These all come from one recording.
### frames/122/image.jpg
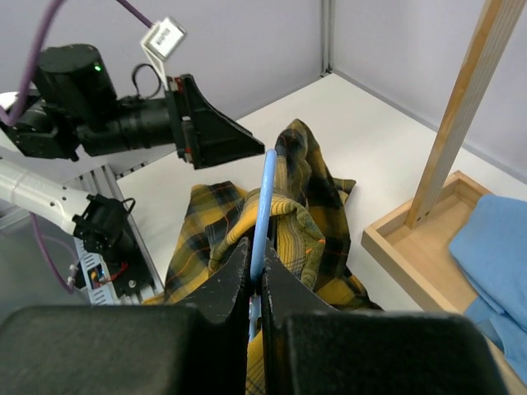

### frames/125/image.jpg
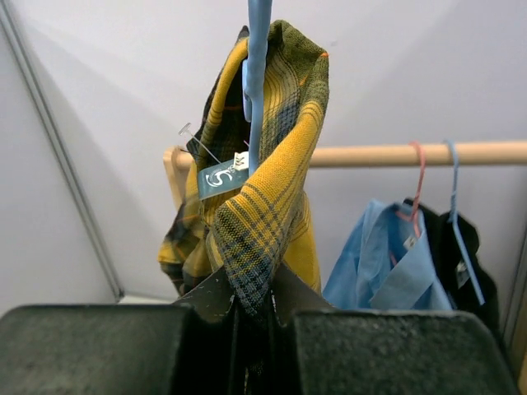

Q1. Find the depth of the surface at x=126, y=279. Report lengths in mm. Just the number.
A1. 1146

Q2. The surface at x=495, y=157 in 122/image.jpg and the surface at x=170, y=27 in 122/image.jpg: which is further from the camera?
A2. surface at x=495, y=157 in 122/image.jpg

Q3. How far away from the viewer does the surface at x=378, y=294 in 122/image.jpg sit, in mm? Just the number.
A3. 542

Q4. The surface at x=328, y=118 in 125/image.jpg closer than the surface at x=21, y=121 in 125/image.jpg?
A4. Yes

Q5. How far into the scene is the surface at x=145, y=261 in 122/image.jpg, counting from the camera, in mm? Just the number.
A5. 636

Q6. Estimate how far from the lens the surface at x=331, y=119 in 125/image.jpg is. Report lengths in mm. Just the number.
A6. 684

